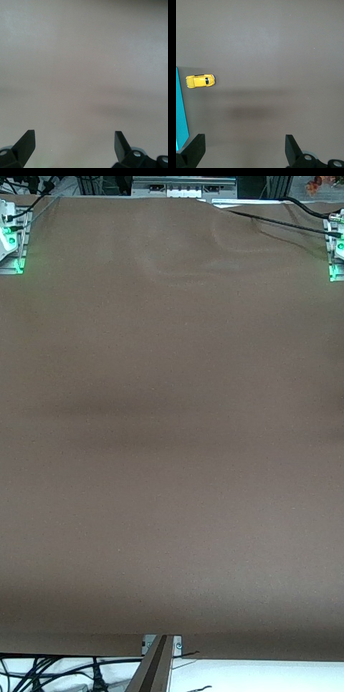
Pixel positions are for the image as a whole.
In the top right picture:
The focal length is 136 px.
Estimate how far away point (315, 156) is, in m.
0.586
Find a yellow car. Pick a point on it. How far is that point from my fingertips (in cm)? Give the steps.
Where the fingertips would meet: at (245, 136), depth ≈ 16.4 cm
Yellow car: at (200, 80), depth ≈ 50.1 cm
Ahead = object depth - fingertip depth = 50.1 - 16.4 = 33.7 cm
Right of the fingertips ≈ -18.9 cm
Down from the fingertips ≈ -8.0 cm
Straight-line distance = sqrt(ahead^2 + right^2 + down^2) = sqrt(33.7^2 + (-18.9)^2 + (-8.0)^2) = 39.5 cm
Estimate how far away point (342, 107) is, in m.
0.558
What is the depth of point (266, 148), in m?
0.585
